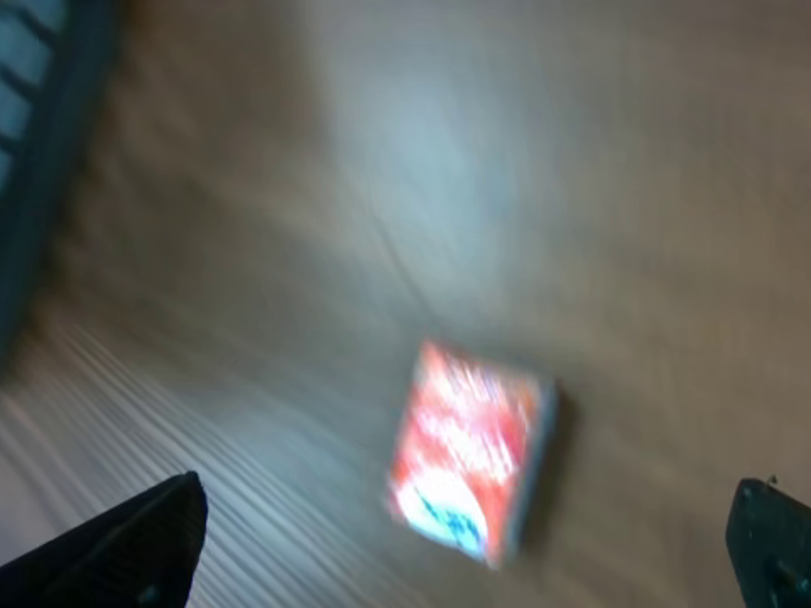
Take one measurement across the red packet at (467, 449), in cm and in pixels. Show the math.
True size: about 7.2 cm
Opposite edges: (441, 540), (493, 366)
Apparent size = sqrt((493 - 441)^2 + (540 - 366)^2) = 182 px
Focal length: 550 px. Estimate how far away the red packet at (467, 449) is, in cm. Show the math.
Depth = focal length * true size / apparent size = 550 * 7.2 / 182 = 21.8 cm
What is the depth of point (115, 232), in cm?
35.4
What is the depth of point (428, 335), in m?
0.260
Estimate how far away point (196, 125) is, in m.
0.335
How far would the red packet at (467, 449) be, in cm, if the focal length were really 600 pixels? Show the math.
Depth = focal length * true size / apparent size = 600 * 7.2 / 182 = 23.7 cm
